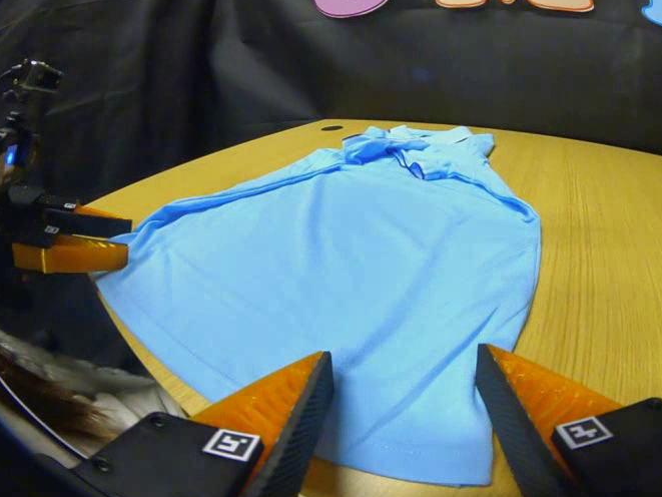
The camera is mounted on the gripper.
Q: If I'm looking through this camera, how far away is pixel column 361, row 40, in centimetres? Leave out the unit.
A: 66.5
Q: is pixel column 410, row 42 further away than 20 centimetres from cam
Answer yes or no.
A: yes
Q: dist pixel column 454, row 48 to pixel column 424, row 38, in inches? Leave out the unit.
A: 3.2
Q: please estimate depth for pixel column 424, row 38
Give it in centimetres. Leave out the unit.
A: 57.9
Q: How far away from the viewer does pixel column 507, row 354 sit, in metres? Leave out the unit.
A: 0.124
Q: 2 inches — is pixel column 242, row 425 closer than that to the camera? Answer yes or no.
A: no
